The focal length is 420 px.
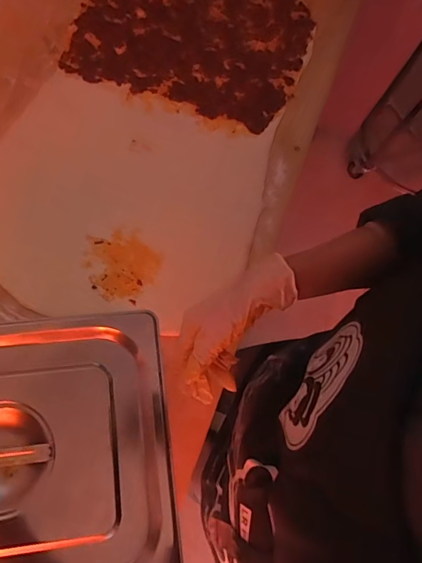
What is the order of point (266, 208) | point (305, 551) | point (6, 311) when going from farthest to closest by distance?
point (266, 208)
point (6, 311)
point (305, 551)

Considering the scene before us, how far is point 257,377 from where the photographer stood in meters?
0.61

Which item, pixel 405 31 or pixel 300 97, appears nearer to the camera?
pixel 300 97

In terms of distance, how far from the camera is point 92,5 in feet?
3.05

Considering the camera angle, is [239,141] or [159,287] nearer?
[159,287]

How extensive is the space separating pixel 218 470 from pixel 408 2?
1.59 m

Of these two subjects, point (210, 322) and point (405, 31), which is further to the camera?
point (405, 31)

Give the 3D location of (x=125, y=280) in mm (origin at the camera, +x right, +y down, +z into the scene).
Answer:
(-140, -3, 670)

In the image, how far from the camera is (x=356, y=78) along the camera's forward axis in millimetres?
1724

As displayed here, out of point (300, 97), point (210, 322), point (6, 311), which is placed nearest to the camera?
point (210, 322)

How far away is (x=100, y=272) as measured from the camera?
668 mm

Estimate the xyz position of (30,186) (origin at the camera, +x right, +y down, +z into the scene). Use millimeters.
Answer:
(-315, -166, 699)

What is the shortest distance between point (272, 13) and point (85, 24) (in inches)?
17.30

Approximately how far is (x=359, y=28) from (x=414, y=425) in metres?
1.64

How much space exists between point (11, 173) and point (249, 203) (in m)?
0.42

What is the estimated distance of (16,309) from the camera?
24.69 inches

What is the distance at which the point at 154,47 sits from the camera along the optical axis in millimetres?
890

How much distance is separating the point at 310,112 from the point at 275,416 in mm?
634

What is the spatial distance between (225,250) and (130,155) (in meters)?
0.26

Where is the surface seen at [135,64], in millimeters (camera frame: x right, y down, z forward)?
(-160, -456, 859)

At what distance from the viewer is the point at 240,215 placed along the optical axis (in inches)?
29.55

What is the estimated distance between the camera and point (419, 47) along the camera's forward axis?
5.386 feet

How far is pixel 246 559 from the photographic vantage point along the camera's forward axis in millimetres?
509
